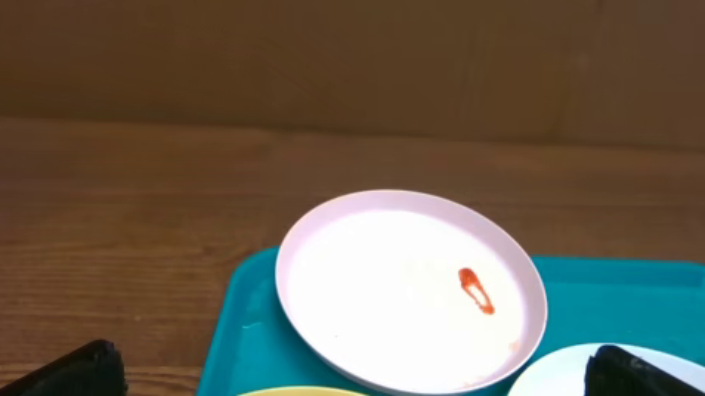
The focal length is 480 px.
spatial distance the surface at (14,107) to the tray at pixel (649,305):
71 cm
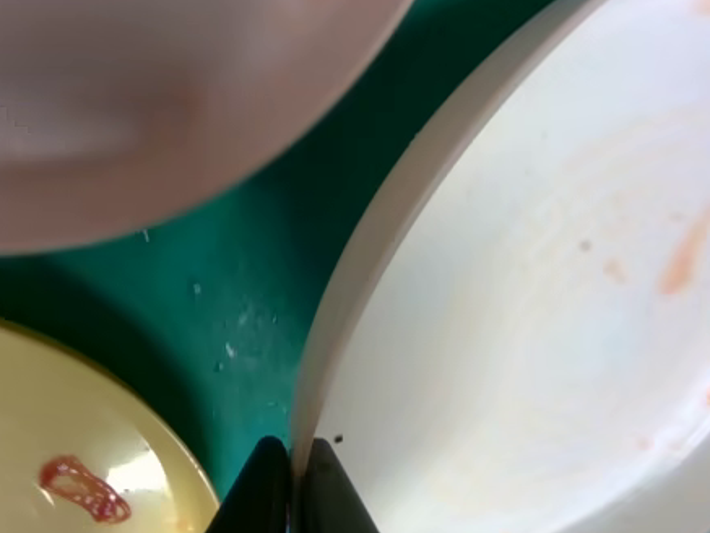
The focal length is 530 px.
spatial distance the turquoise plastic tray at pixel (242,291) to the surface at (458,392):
6 cm
